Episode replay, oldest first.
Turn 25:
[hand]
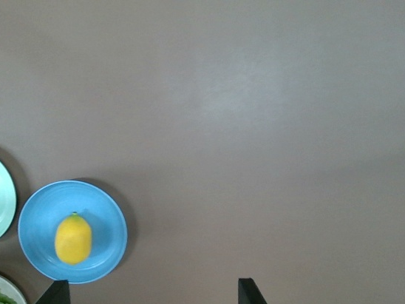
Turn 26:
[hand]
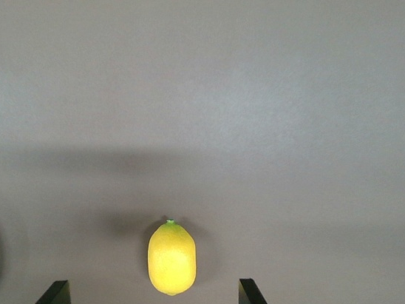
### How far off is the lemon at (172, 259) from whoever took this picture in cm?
About 32.4 cm

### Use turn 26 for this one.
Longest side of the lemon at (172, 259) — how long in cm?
About 8.8 cm

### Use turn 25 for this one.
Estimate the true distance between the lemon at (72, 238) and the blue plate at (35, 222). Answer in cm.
About 9.6 cm

